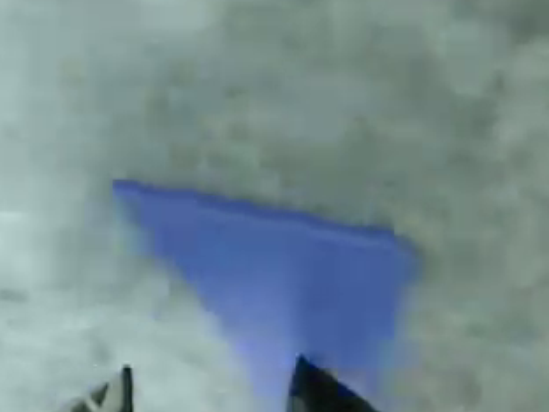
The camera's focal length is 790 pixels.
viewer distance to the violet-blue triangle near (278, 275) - 13 cm
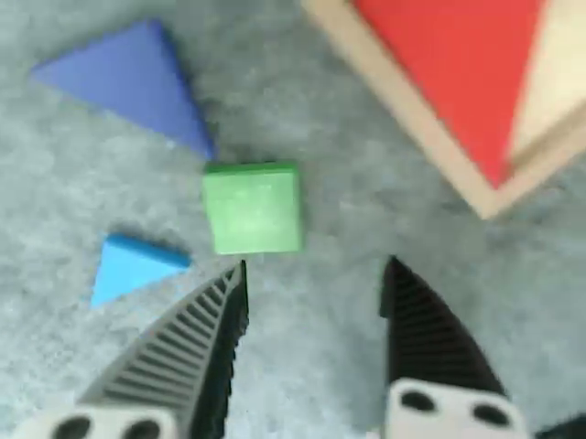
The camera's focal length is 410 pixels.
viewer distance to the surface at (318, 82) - 15 cm
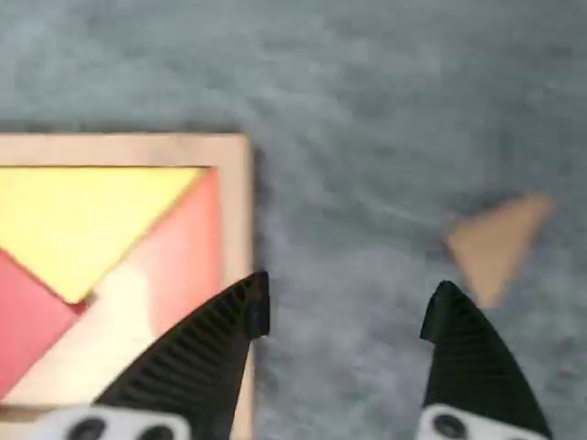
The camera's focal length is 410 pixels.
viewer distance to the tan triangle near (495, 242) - 14 cm
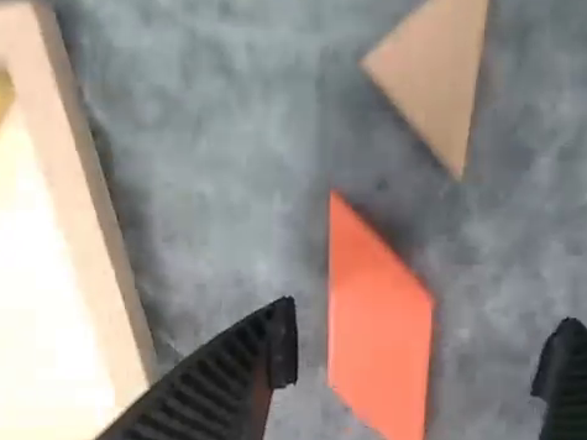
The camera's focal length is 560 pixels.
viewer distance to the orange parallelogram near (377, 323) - 14 cm
